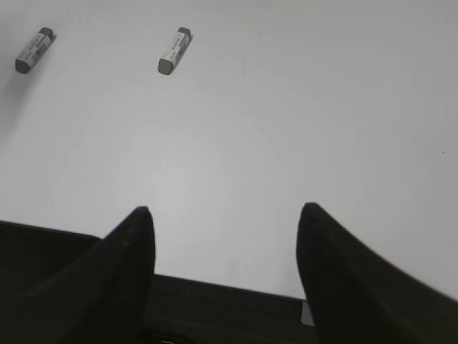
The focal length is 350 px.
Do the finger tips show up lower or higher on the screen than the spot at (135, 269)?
higher
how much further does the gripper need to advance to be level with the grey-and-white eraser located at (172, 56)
319 mm
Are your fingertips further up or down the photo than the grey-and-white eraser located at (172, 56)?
down
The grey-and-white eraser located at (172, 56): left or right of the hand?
left
